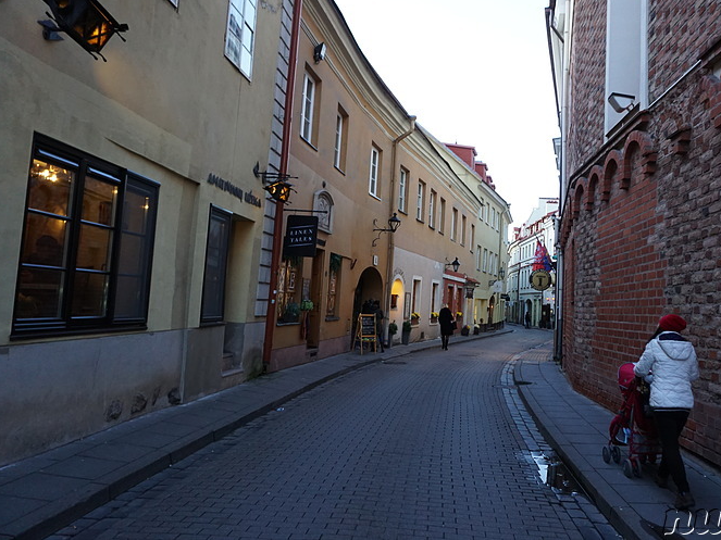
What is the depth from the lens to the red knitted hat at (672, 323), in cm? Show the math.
Opposite edges: (658, 321), (686, 324)
Actual span across the line of sight ≈ 24.3 cm
Span in the image = √((686 − 658)² + (324 − 321)²) = 28 px
Focal length ≈ 600 px
Distance from the camera = focal length × actual span ÷ span in the image = 600 × 24.3 ÷ 28 = 520.7 cm
